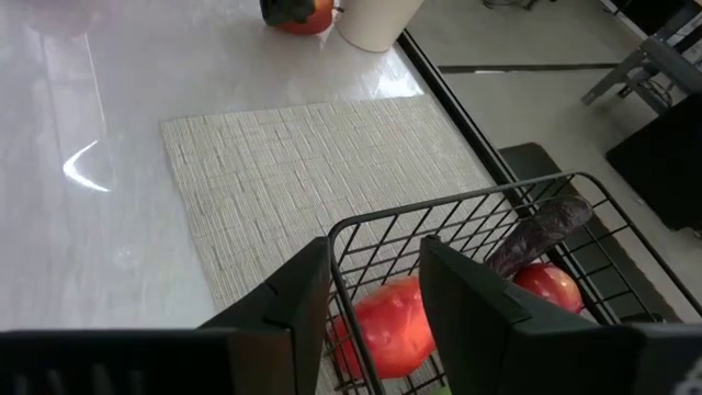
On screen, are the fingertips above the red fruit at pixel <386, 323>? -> yes
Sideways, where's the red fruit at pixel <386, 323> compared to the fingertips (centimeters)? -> 1.6 right
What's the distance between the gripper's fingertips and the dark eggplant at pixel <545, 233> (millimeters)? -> 257
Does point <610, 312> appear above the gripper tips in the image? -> no
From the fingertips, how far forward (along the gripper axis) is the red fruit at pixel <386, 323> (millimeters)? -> 106
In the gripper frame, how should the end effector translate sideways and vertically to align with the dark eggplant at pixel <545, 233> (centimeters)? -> 16.1 right, 8.3 down
